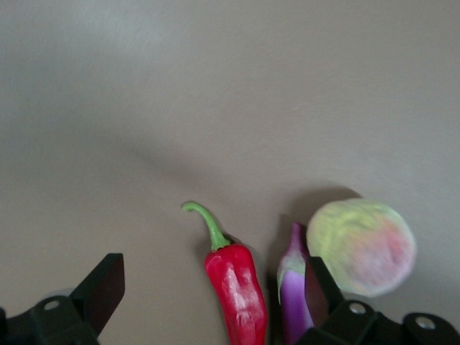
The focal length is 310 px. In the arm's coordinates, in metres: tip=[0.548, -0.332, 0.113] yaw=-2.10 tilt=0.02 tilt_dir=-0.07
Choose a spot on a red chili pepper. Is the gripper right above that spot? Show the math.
Red chili pepper: at (229, 263)
Where the gripper would land: (224, 215)
Gap right in the picture: about 0.004 m
Gap up in the picture: about -0.034 m
Picture right, in the arm's axes = (cos(yaw), sin(yaw)) = (cos(-2.10), sin(-2.10)) = (-0.505, -0.863)
Picture up, in the arm's axes = (-sin(yaw), cos(yaw)) = (0.863, -0.505)
Move = gap right * picture right + gap up * picture up = 0.004 * (-0.505, -0.863) + (-0.034) * (0.863, -0.505) = (-0.031, 0.014) m
Target = tip + move = (0.548, -0.332) + (-0.031, 0.014) = (0.517, -0.318) m
Length of the move = sqrt((-0.031)^2 + 0.014^2) = 0.034 m
Lined up (within 0.02 m)? 0.034 >= 0.02, so no
